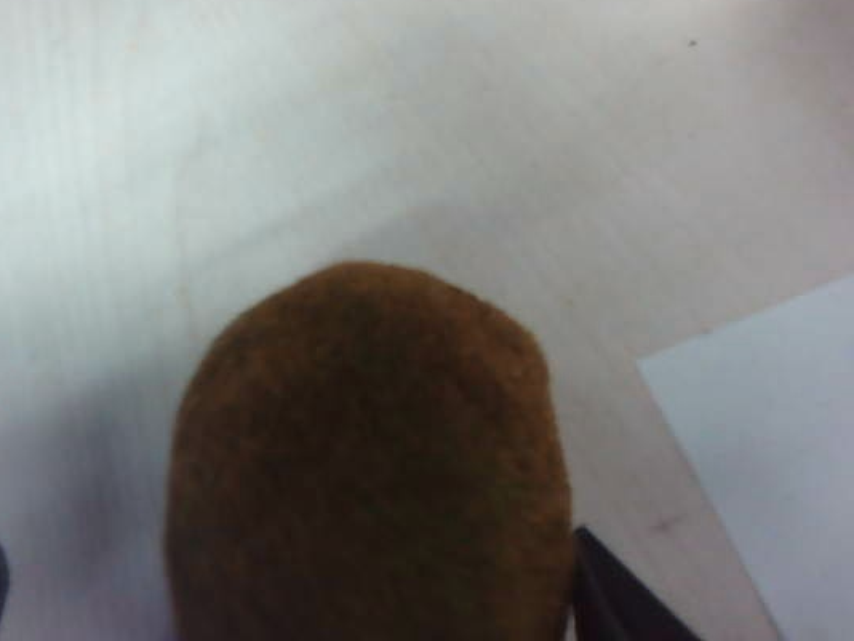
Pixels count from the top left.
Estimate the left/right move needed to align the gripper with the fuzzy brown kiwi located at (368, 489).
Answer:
right 11 mm
